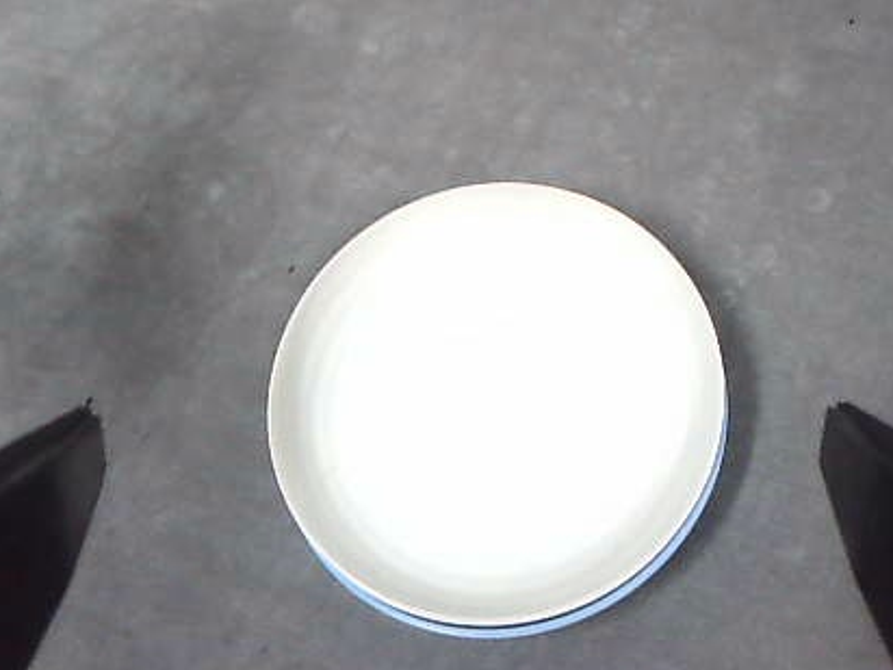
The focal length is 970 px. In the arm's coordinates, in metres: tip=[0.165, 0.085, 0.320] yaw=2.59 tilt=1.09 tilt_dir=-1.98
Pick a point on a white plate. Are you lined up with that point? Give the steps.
White plate: pixel (495, 410)
Going straight down, the gripper lands: below the image
Offset right in the image ≈ -0.060 m
Offset up in the image ≈ 0.161 m
Image right, in the arm's axes = (cos(yaw), sin(yaw)) = (cos(2.59), sin(2.59)) = (-0.852, 0.524)
Image up, in the arm's axes = (-sin(yaw), cos(yaw)) = (-0.524, -0.852)
Move = offset right · image right + offset up · image up = -0.060 · (-0.852, 0.524) + 0.161 · (-0.524, -0.852) = (-0.033, -0.169) m
New position = tip + move = (0.165, 0.085) + (-0.033, -0.169) = (0.132, -0.084) m
Distance to move = √((-0.033)² + (-0.169)²) = 0.172 m
Lined up (within 0.02 m)? 0.172 ≥ 0.02, so no
